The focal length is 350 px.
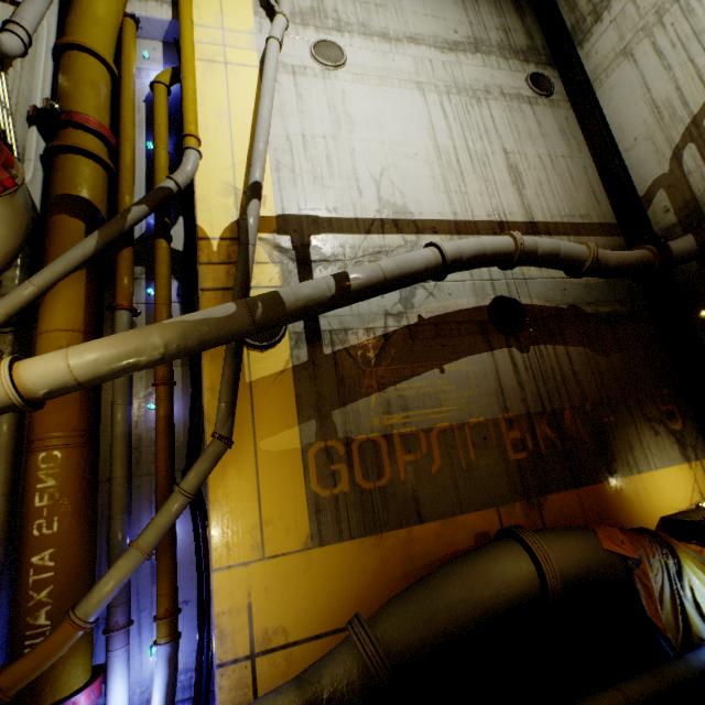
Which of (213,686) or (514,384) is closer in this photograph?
(213,686)

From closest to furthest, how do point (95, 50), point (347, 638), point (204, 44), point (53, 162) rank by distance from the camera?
point (347, 638) → point (53, 162) → point (95, 50) → point (204, 44)

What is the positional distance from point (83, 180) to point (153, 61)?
375 centimetres

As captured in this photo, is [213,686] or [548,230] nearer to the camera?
[213,686]

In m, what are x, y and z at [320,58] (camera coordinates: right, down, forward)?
(-0.70, -6.34, 7.62)

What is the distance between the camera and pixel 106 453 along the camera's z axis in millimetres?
5090

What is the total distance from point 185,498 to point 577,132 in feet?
39.0

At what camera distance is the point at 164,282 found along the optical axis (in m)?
5.59

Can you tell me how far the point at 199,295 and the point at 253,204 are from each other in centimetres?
172

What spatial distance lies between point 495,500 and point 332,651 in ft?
10.8

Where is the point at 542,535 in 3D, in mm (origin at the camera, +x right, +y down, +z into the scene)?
(2546, 2457, 4723)

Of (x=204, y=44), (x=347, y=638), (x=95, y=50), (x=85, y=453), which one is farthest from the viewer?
(x=204, y=44)

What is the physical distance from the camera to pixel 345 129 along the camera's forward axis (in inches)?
288

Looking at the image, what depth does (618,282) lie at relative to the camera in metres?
7.89

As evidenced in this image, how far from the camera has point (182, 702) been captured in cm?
451

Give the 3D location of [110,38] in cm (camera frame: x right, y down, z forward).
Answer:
(-450, -585, 656)

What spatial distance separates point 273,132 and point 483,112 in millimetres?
5158

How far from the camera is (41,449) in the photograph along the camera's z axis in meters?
4.34

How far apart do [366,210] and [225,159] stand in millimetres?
2739

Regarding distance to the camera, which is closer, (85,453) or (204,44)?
(85,453)

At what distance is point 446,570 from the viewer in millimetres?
4336

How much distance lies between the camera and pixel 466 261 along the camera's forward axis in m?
5.61

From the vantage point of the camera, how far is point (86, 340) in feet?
16.2
